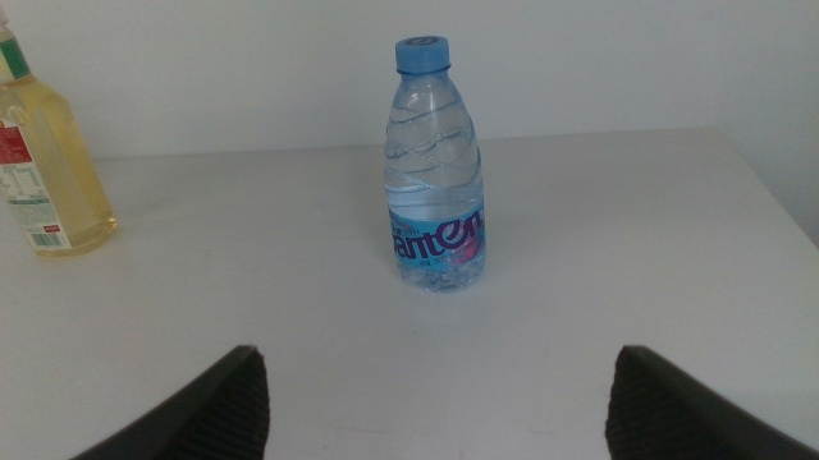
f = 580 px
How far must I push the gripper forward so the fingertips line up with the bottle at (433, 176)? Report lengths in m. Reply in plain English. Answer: In the gripper's forward direction, the gap from the tips to the bottle at (433, 176) measures 0.245 m.
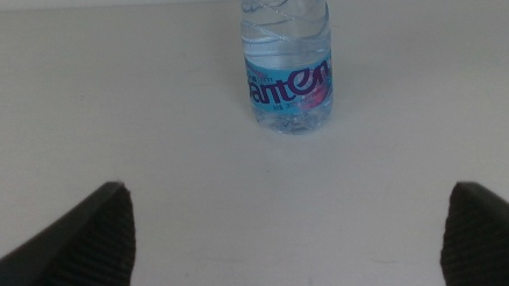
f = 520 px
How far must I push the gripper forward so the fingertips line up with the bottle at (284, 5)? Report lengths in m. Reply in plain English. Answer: In the gripper's forward direction, the gap from the tips to the bottle at (284, 5) measures 0.242 m.
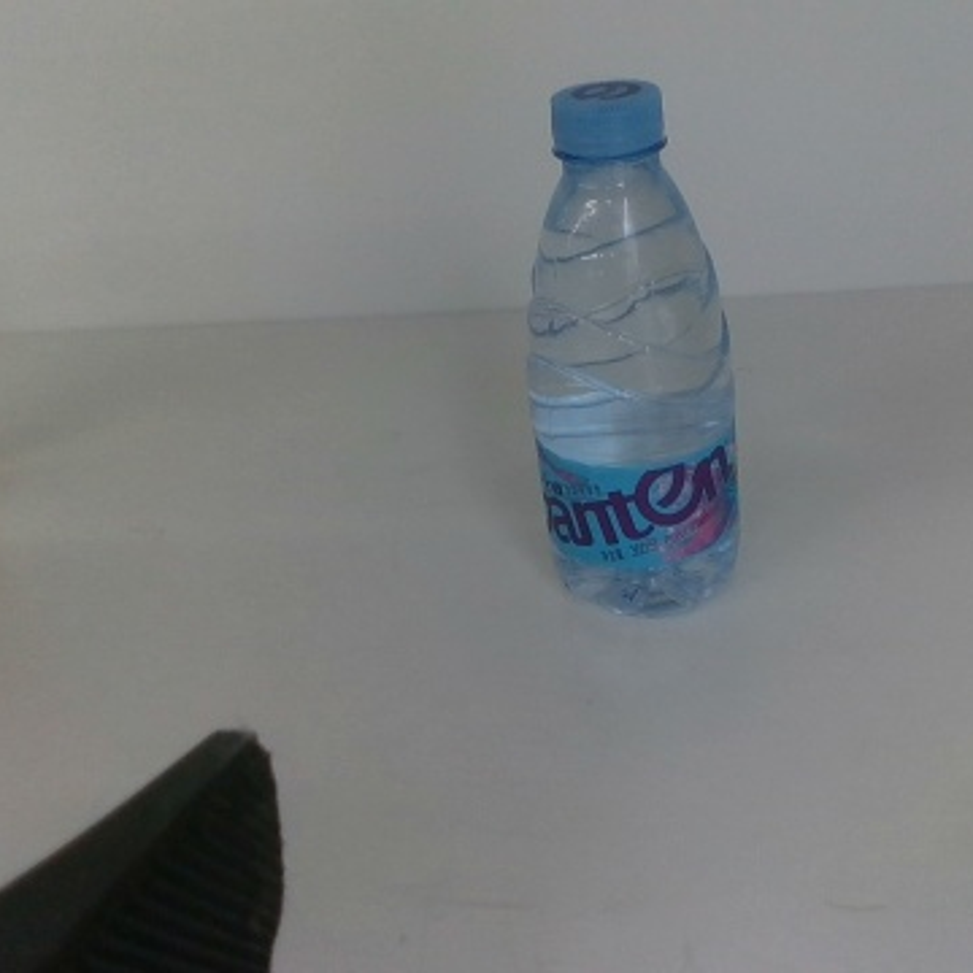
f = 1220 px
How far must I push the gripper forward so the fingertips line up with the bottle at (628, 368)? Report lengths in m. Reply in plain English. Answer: In the gripper's forward direction, the gap from the tips to the bottle at (628, 368) measures 0.245 m.
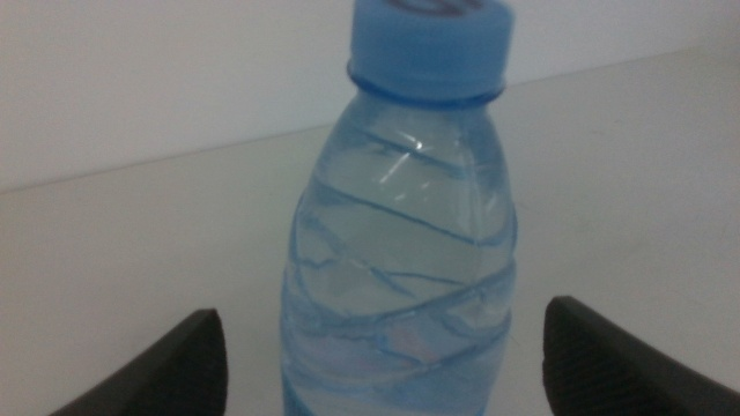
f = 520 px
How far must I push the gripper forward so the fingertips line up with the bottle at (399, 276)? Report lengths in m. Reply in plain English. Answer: In the gripper's forward direction, the gap from the tips to the bottle at (399, 276) measures 0.143 m.
